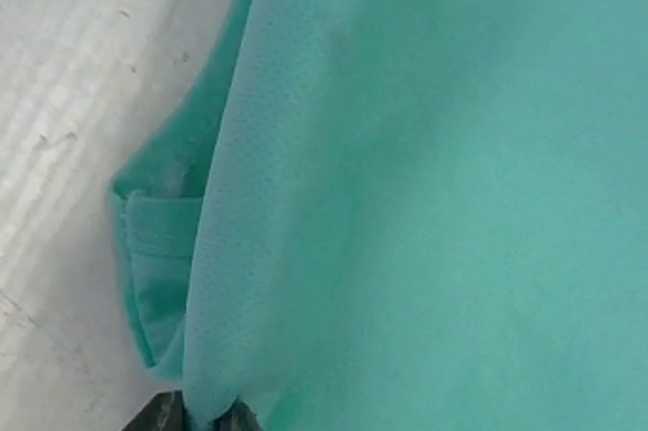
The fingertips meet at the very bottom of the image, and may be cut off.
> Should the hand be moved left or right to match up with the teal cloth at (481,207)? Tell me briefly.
My answer: right.
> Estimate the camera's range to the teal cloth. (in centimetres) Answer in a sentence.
It's 19.1 cm away.
